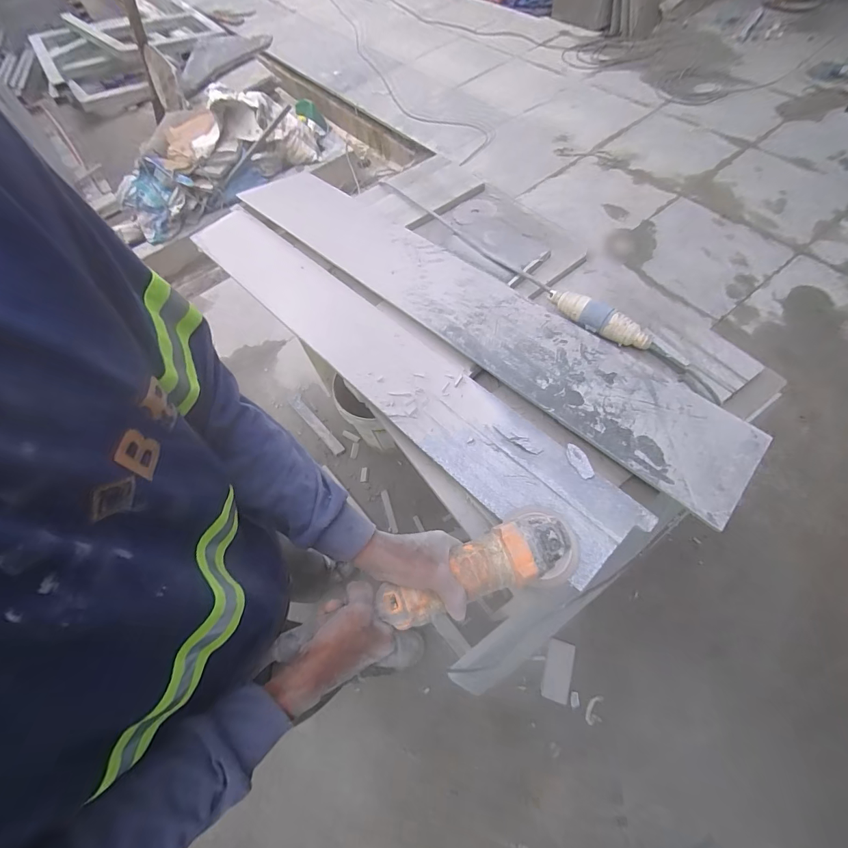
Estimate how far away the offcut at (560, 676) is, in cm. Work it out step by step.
Opposite edges: (561, 640), (553, 702)
Real span ~ 17.8 cm
Apparent span = sqrt((561 - 553)**2 + (702 - 640)**2) = 63 px
Focal length ~ 400 px
Depth = focal length * real span / apparent span = 400 * 17.8 / 63 = 113.0 cm
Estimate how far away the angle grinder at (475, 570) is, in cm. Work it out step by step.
Opposite edges: (376, 602), (572, 536)
Real span ~ 25.3 cm
Apparent span = sqrt((572 - 376)**2 + (602 - 536)**2) = 207 px
Depth = focal length * real span / apparent span = 400 * 25.3 / 207 = 48.9 cm
